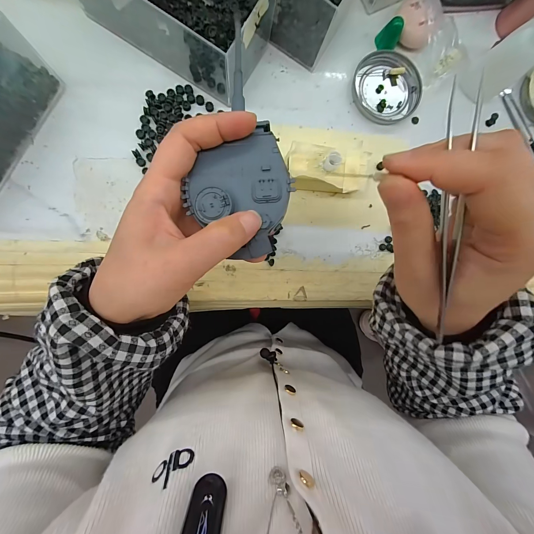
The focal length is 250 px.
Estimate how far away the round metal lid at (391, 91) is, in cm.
28.9
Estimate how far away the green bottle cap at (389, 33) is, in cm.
28.0
